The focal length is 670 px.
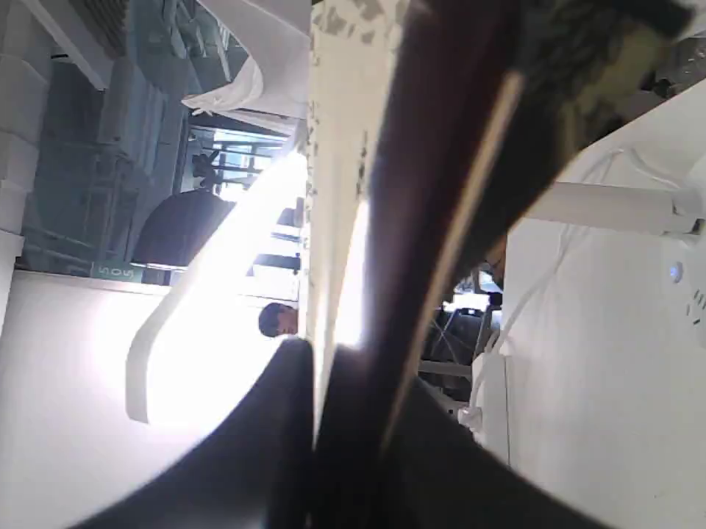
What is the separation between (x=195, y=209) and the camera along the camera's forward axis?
4.20m

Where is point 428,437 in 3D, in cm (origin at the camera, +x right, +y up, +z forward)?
(0.9, -2.1, 8.4)

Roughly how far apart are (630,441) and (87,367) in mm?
3847

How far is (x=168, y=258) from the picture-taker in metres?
4.10

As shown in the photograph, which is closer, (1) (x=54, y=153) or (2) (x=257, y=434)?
(2) (x=257, y=434)

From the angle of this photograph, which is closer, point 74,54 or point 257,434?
point 257,434

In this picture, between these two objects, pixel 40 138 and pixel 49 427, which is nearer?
pixel 49 427

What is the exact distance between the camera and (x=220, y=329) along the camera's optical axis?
4022 millimetres

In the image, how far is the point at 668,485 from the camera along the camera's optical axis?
0.55 m

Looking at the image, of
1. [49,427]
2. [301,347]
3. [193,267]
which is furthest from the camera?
[49,427]

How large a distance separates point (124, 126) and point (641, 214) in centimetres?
573.8

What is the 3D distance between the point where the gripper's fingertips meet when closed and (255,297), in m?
4.02

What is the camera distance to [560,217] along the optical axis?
0.47 m

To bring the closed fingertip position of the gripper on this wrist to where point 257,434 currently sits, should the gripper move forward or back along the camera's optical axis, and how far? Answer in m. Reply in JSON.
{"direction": "back", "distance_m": 0.038}

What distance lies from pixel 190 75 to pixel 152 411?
6.98m

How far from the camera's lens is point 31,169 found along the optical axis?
14.147ft

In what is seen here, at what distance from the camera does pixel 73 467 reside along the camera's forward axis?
3798mm

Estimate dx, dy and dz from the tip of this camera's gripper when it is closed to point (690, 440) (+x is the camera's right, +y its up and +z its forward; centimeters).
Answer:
(25.6, -10.9, 40.1)

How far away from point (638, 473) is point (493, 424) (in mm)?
340

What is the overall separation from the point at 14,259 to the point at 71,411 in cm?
103.7

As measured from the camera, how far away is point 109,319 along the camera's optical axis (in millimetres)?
4066

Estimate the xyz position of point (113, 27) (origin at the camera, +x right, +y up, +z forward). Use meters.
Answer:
(-1.953, 1.935, 5.385)

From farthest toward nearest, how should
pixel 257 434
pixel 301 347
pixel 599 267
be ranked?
pixel 599 267 → pixel 301 347 → pixel 257 434

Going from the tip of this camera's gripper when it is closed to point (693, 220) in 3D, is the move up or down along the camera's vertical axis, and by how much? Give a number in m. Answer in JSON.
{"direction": "up", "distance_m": 0.054}

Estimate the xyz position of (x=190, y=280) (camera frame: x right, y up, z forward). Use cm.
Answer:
(-6.7, -0.7, 27.9)

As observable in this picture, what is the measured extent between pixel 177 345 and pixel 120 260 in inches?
206.38

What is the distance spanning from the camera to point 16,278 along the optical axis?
162.49 inches
